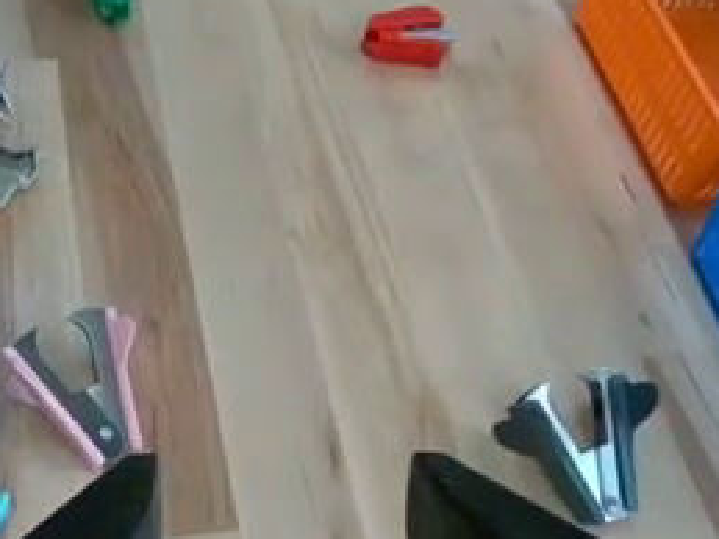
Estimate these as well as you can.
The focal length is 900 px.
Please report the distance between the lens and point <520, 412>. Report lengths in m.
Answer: Approx. 0.343 meters
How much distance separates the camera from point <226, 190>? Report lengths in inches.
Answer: Approx. 15.3 inches
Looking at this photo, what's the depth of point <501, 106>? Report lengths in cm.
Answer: Approx. 45.9 centimeters
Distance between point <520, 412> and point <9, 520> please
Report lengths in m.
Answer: Approx. 0.188 meters
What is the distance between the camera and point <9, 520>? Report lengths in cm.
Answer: Approx. 28.7 centimeters
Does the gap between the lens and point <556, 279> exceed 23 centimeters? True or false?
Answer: True
